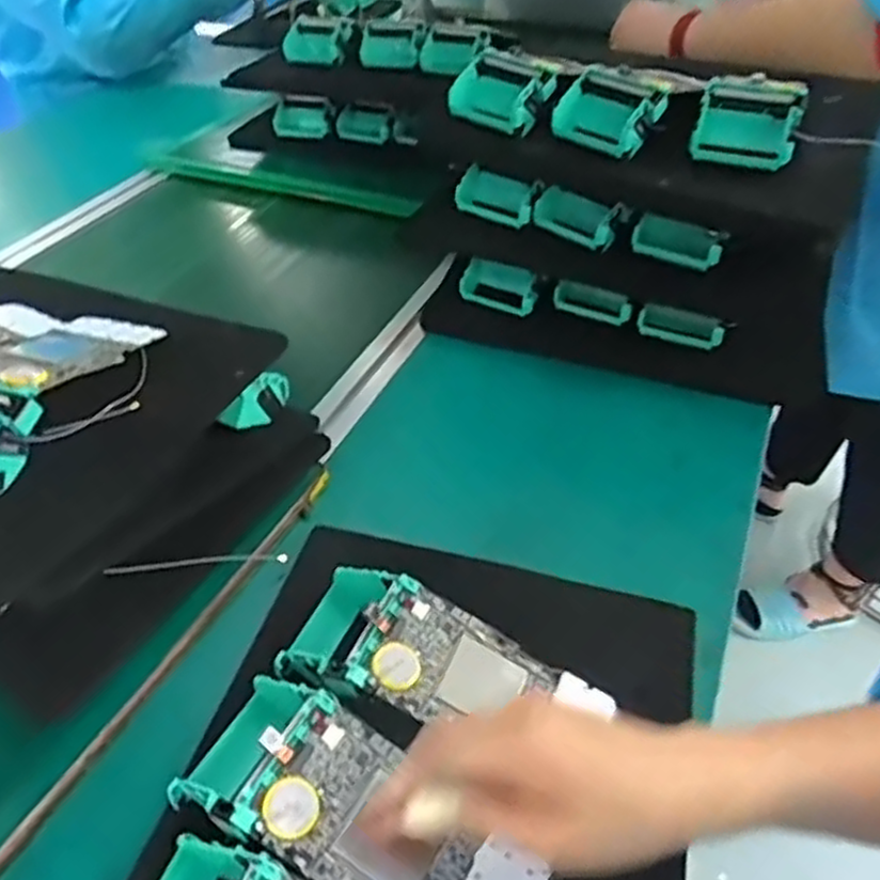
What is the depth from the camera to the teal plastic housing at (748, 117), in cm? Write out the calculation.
Opposite edges: (700, 102), (800, 122)
Actual span across the line of sight: about 7.6 cm
Span in pixels = sqrt((800 - 700)^2 + (122 - 102)^2) = 102 px
Focal length: about 780 px
Depth = focal length * actual span / span in pixels = 780 * 7.6 / 102 = 58.1 cm
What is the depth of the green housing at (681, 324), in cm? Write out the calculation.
Opposite edges: (637, 317), (724, 338)
Actual span across the line of sight: about 7.5 cm
Span in pixels = sqrt((724 - 637)^2 + (338 - 317)^2) = 89 px
Depth = focal length * actual span / span in pixels = 780 * 7.5 / 89 = 65.7 cm
